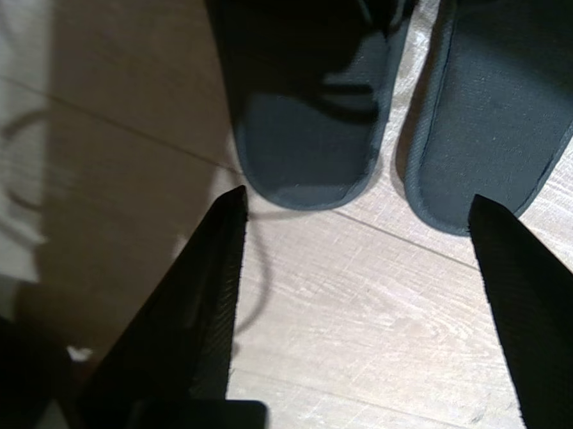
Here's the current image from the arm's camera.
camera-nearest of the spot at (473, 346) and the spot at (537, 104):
the spot at (537, 104)
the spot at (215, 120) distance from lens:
22.2 cm
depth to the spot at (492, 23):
16.6 cm
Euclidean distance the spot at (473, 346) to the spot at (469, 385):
6.2 cm
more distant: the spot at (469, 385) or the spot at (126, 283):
the spot at (469, 385)
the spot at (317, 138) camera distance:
21.8 cm
